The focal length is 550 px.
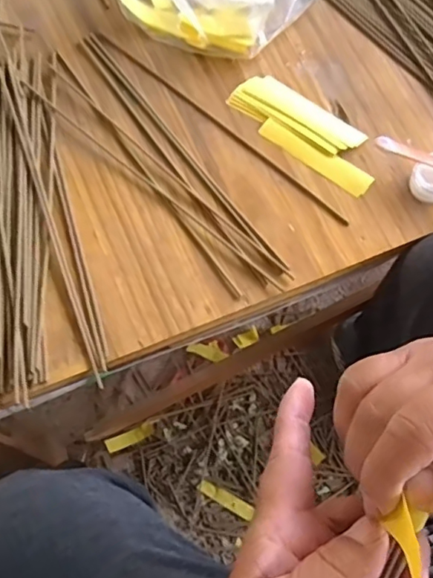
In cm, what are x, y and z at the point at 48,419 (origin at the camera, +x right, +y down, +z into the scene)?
(-26.0, 20.6, 87.3)

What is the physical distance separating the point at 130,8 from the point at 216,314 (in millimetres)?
325

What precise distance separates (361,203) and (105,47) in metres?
0.297

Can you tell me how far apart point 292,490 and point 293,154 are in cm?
35.6

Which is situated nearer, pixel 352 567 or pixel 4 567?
pixel 352 567

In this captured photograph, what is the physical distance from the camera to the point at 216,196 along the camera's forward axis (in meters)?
0.486

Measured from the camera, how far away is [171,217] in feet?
1.579

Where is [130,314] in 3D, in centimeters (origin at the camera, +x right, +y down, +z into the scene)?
(-6.8, 2.1, 45.0)

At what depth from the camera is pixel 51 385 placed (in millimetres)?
431

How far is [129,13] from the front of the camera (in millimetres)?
570

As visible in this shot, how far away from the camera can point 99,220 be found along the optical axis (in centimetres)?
48.6

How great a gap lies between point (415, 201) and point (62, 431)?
641mm

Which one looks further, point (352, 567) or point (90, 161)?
point (90, 161)

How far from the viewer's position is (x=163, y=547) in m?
0.407

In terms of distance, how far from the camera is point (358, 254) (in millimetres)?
456

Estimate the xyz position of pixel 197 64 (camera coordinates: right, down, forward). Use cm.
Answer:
(-1.6, -21.4, 54.7)

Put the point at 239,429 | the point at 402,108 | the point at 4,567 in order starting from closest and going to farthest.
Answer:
1. the point at 4,567
2. the point at 402,108
3. the point at 239,429

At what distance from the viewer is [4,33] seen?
1.883 feet

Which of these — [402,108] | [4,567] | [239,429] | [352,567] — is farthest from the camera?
[239,429]

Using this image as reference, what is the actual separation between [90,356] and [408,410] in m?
0.299

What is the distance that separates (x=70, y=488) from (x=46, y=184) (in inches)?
10.03

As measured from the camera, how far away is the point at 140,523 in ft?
1.367

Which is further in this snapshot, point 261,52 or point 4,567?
point 261,52
